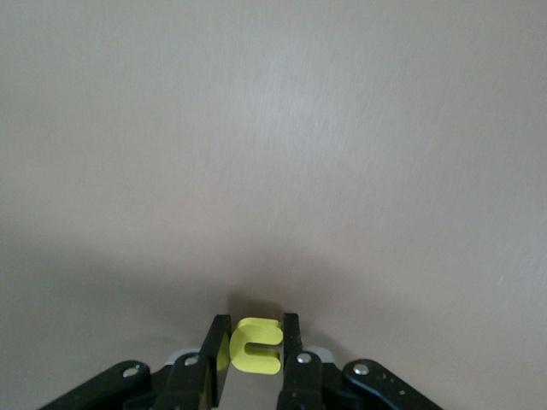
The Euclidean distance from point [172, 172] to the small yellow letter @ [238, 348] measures 86 millimeters.
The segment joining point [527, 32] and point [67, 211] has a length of 237 millimeters.
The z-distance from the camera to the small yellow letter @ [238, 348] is 144 millimeters.
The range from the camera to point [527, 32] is 157 millimeters.
